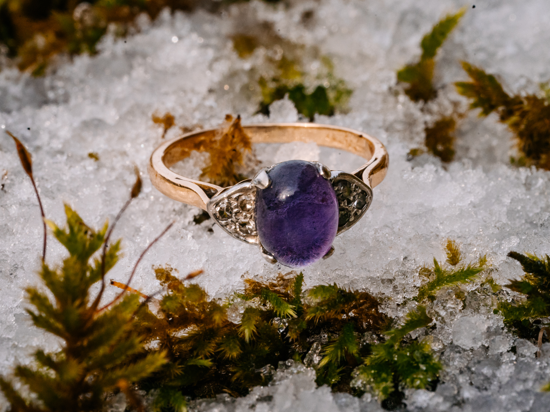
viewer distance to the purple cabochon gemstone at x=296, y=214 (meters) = 0.051
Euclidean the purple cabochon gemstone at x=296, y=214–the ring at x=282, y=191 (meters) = 0.002
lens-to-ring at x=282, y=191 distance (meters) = 0.051
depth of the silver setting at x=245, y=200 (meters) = 0.054
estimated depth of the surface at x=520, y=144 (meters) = 0.068
